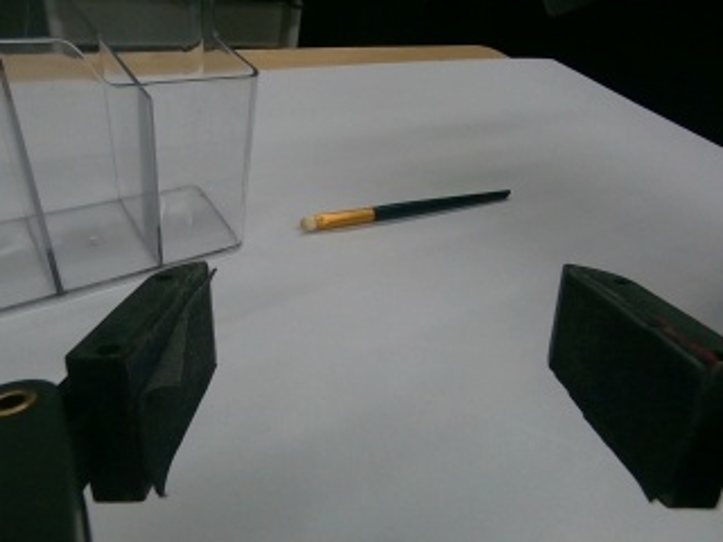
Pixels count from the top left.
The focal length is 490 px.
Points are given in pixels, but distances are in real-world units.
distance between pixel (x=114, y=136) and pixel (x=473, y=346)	0.168 meters
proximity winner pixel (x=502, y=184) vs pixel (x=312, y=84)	pixel (x=502, y=184)
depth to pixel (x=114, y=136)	0.160 meters
